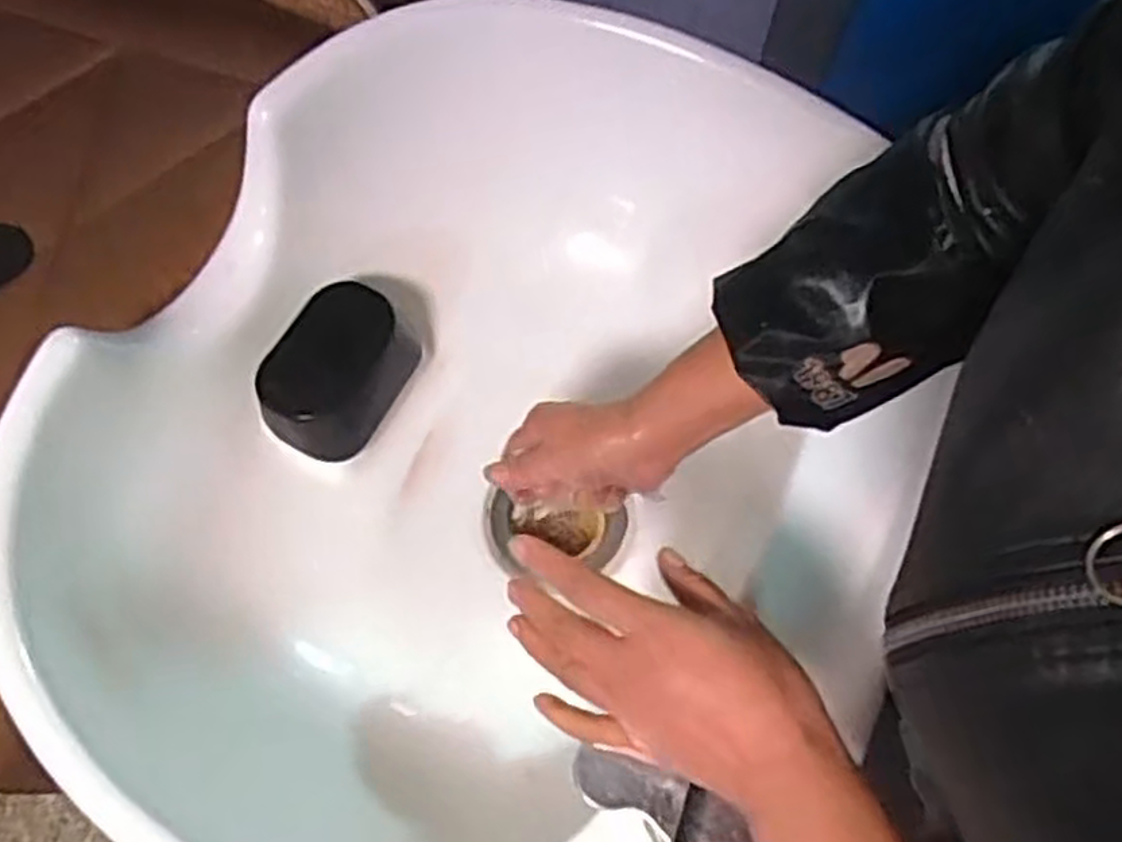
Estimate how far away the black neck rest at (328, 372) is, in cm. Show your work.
Edge pixels: (392, 301), (283, 444)
Real size: about 13.1 cm
Apparent size = sqrt((392 - 283)^2 + (444 - 301)^2) = 180 px
Focal length: about 950 px
Depth = focal length * real size / apparent size = 950 * 13.1 / 180 = 69.1 cm
